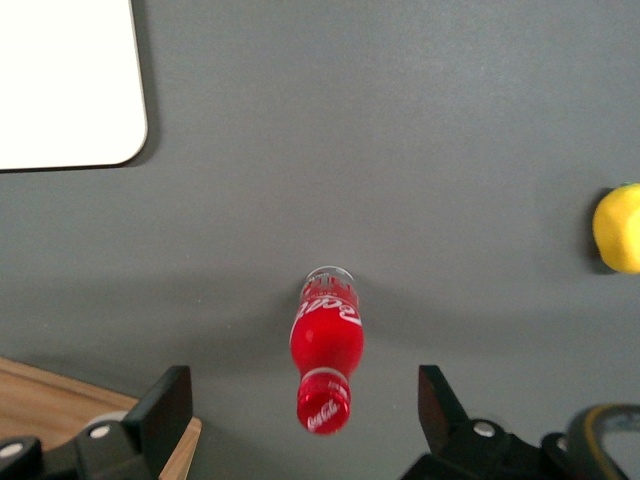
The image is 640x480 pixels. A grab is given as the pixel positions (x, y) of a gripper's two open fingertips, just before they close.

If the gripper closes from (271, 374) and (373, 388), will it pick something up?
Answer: Yes

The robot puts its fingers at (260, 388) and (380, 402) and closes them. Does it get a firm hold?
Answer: Yes

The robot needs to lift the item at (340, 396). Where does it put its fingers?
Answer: [[280, 379], [366, 379]]

